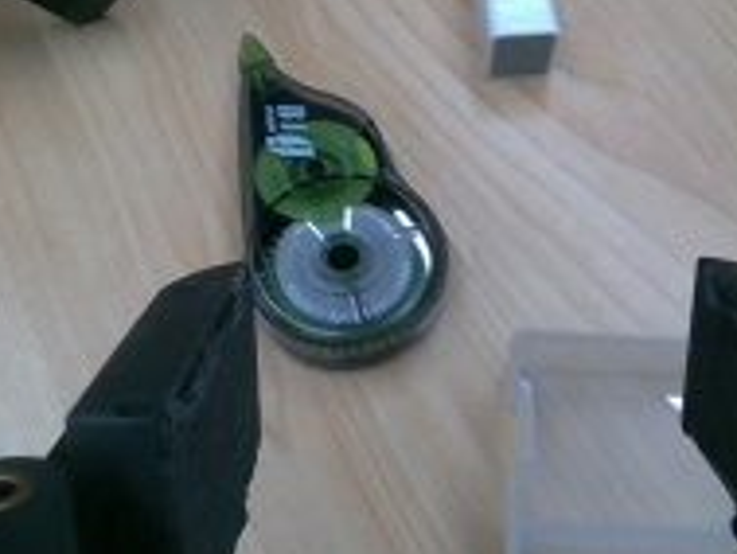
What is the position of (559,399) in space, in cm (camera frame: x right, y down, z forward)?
(4.6, 2.9, 20.1)

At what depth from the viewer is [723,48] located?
0.25 metres

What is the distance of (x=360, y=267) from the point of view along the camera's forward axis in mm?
203

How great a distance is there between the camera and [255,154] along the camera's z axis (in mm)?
218

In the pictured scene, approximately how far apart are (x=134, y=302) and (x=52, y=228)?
0.107 feet

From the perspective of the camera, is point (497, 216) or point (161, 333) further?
point (497, 216)

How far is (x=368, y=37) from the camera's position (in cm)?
25.3

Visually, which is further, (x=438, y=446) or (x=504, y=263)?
(x=504, y=263)

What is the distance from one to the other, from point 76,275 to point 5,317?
0.02m

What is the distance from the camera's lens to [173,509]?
7.2 cm

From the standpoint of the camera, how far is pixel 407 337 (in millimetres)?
205

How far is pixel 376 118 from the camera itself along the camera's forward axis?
0.783ft

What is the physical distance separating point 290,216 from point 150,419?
5.55 inches

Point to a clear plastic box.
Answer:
(594,477)

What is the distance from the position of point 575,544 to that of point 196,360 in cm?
13.2

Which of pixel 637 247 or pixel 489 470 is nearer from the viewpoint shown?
pixel 489 470

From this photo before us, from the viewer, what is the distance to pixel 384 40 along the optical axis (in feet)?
0.83

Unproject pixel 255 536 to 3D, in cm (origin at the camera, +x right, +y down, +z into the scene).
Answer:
(-2.5, 5.7, 18.9)
